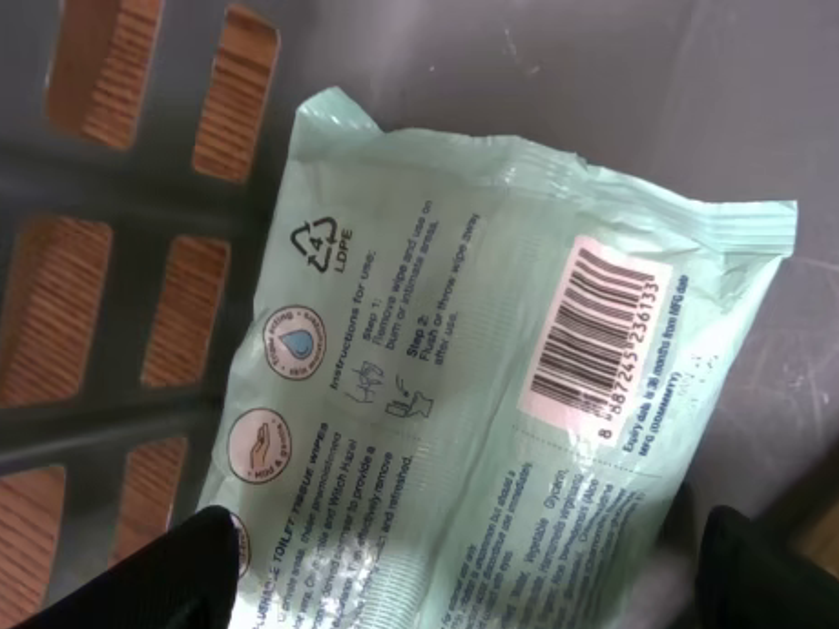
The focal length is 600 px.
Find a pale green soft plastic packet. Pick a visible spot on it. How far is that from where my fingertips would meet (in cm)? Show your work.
Where the fingertips would meet: pixel (454, 539), depth ≈ 9.5 cm
Pale green soft plastic packet: pixel (507, 299), depth ≈ 9.0 cm
Forward = object depth - fingertip depth = 9.0 - 9.5 = -0.5 cm
Right of the fingertips ≈ 0.8 cm
Down from the fingertips ≈ -3.8 cm
Distance = √(forward² + right² + down²) = √((-0.5)² + 0.8² + (-3.8)²) = 3.9 cm
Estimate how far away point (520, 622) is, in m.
0.091
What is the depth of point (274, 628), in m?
0.099
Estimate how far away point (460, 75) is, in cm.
10.6
